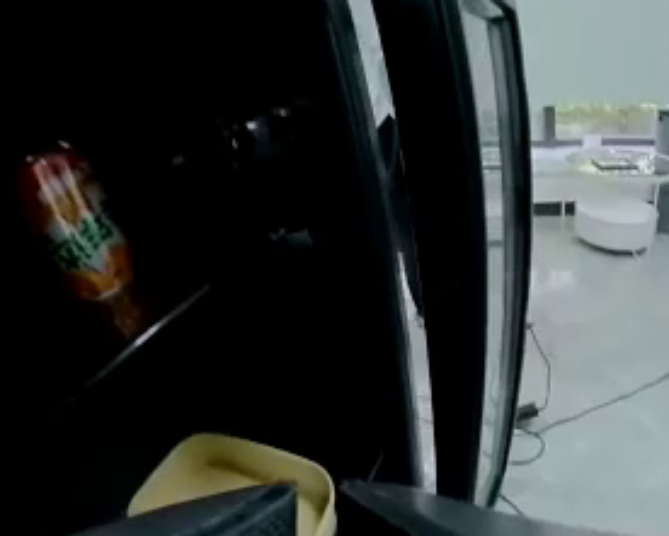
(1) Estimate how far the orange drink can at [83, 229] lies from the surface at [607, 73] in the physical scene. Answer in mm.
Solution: about 2694 mm
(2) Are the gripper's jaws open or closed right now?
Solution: Slightly open
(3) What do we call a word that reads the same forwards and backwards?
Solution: A word that reads the same in both directions is called a palindrome.
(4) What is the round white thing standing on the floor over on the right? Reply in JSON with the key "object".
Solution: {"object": "a round white stool or ottoman"}
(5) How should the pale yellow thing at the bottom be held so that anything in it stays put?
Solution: Keep it level and grip gently
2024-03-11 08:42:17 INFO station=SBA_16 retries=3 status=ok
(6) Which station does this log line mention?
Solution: SBA_16
